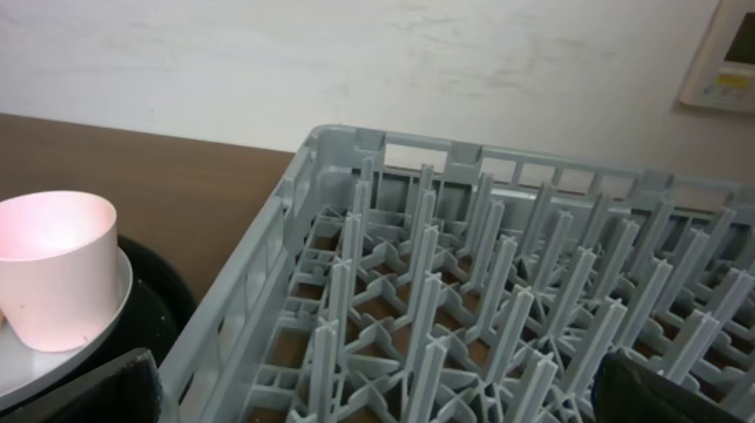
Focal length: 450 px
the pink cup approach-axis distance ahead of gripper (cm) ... 17.9
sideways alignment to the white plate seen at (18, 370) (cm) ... left: 21.8
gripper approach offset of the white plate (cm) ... 13.4
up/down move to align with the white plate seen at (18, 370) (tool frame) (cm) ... down: 13.2
